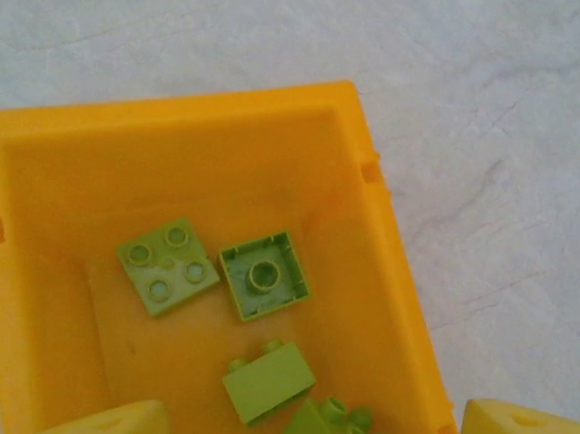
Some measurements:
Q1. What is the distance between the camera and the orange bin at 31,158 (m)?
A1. 0.13 m.

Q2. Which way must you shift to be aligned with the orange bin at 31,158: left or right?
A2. Going by the photo, left.

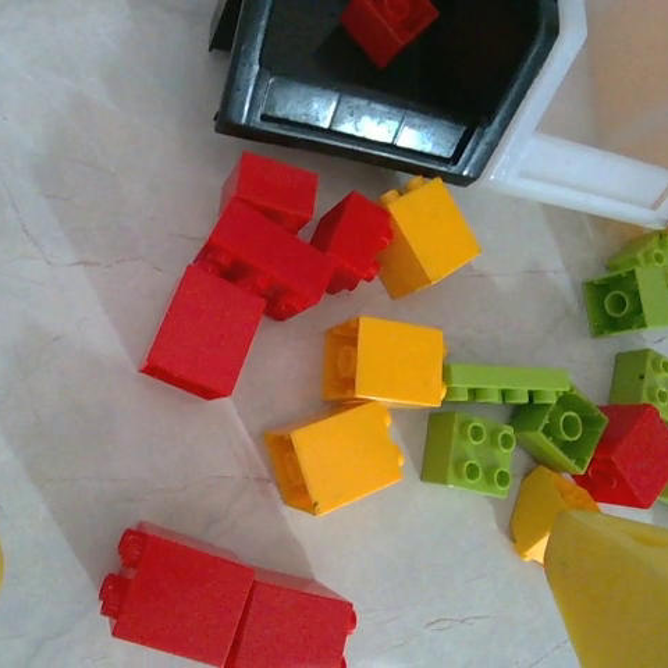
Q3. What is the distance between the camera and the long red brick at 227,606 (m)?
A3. 0.18 m.

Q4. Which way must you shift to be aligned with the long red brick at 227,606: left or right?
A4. Going by the photo, left.

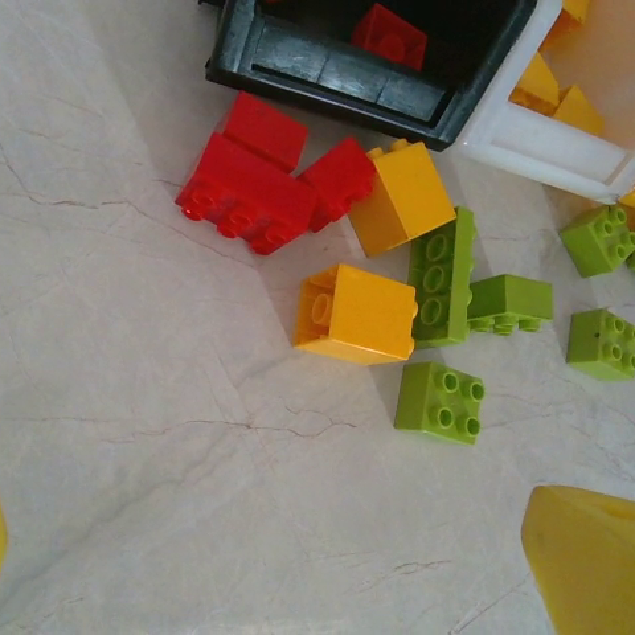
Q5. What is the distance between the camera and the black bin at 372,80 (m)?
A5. 0.22 m.

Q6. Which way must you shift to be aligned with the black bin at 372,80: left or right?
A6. Going by the photo, right.

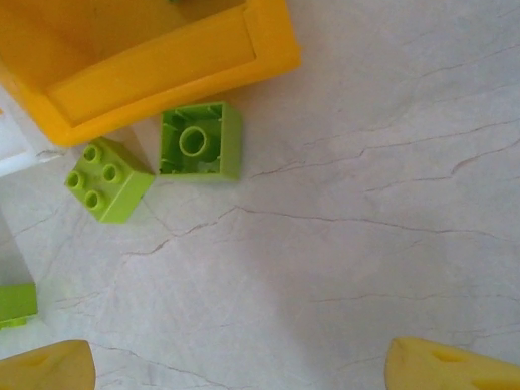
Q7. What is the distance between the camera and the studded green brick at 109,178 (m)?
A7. 0.19 m.

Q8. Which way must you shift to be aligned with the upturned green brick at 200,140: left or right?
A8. Going by the photo, left.

